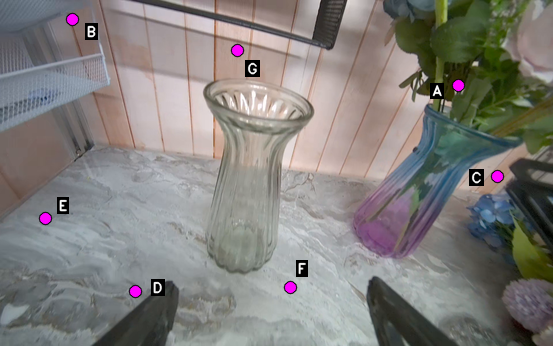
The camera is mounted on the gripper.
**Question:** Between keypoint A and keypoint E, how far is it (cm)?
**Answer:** 56.0 centimetres.

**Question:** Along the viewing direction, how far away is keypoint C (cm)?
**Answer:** 56.6 centimetres.

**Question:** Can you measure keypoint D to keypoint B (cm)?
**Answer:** 42.7 centimetres.

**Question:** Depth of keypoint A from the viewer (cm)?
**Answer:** 21.7 centimetres.

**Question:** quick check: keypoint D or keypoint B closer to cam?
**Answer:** Keypoint D.

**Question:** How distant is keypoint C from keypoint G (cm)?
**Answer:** 78.4 centimetres.

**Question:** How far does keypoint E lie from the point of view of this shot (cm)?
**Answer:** 27.8 centimetres.

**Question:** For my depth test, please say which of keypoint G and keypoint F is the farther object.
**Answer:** Keypoint G.

